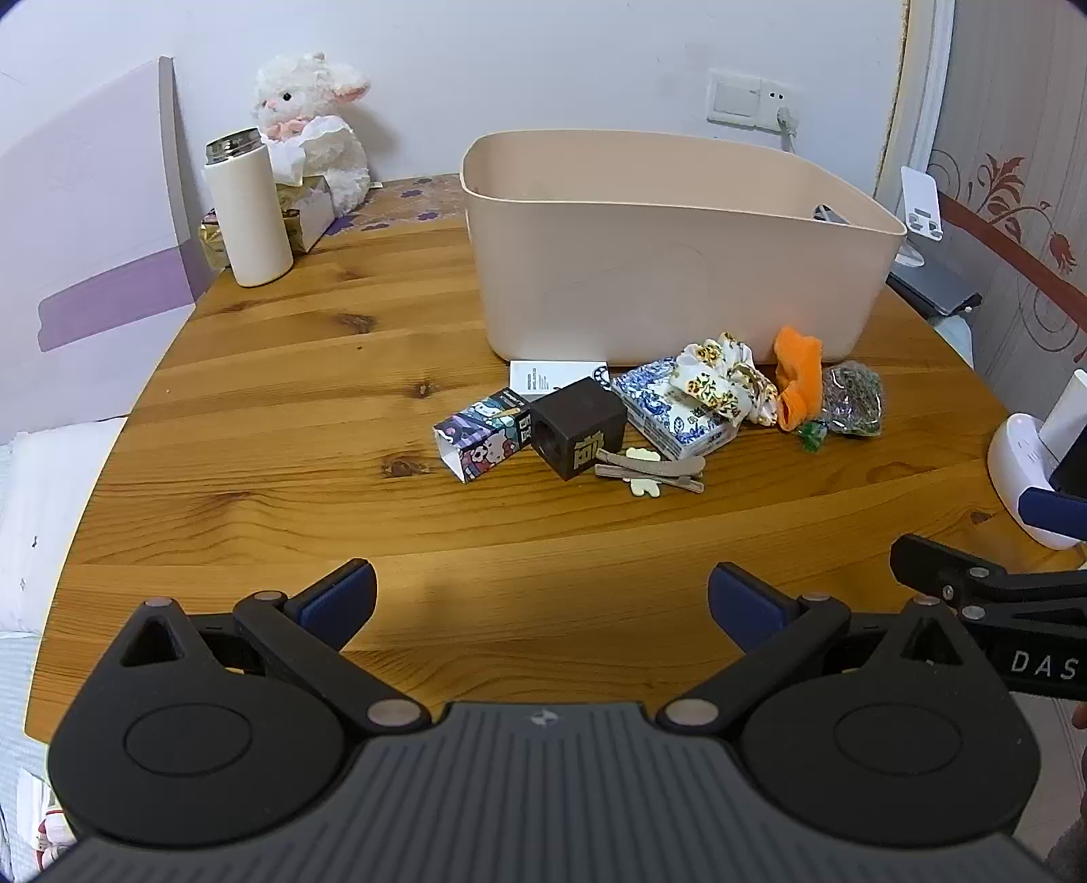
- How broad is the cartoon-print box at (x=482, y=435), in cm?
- 3.4 centimetres
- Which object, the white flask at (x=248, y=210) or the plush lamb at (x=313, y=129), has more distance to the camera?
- The plush lamb
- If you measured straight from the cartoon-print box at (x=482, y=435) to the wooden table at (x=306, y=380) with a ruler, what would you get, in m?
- 0.155 metres
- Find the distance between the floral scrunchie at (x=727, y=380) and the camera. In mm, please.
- 262 millimetres
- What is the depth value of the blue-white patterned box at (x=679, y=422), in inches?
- 10.2 inches
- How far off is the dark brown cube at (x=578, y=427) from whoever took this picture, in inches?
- 9.5 inches
